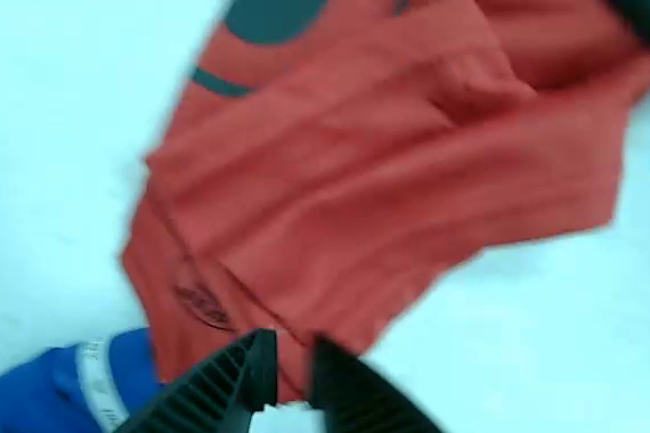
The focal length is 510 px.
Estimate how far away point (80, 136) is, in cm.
18.0
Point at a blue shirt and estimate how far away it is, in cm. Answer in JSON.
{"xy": [40, 423], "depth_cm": 20.1}
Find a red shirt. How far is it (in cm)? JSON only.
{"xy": [392, 171], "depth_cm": 15.5}
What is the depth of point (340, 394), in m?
0.108
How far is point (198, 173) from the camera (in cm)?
16.2
